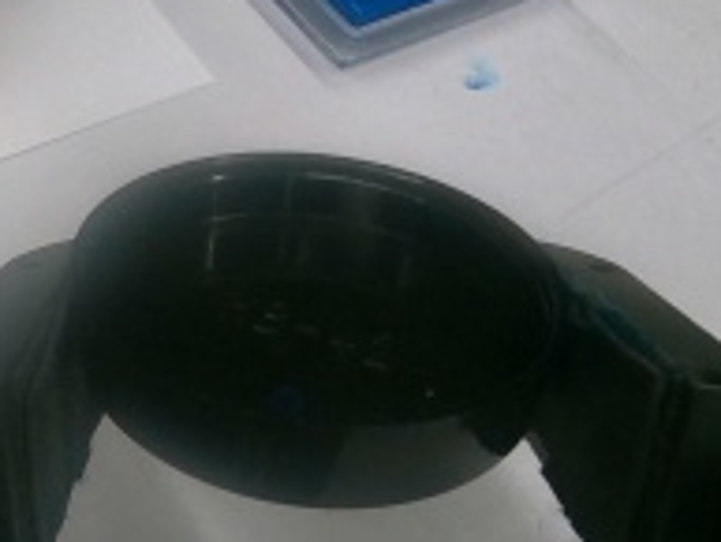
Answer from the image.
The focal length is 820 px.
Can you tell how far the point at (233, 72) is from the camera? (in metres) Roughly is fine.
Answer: The point at (233, 72) sits about 0.21 metres away.
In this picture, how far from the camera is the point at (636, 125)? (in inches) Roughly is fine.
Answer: Roughly 10 inches.
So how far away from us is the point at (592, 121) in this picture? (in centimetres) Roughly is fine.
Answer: I'd say 24 centimetres.
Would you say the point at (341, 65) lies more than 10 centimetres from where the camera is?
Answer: yes
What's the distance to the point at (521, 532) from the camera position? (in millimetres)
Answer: About 164 millimetres from the camera.
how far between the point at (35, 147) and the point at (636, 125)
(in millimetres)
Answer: About 165 millimetres.
